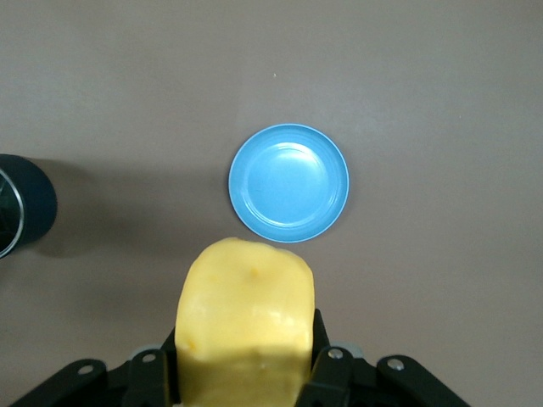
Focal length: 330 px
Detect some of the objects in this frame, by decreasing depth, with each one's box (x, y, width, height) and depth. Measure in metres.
blue plate: [229, 124, 120, 119]; 0.558 m
dark blue cup: [0, 154, 57, 105]; 0.490 m

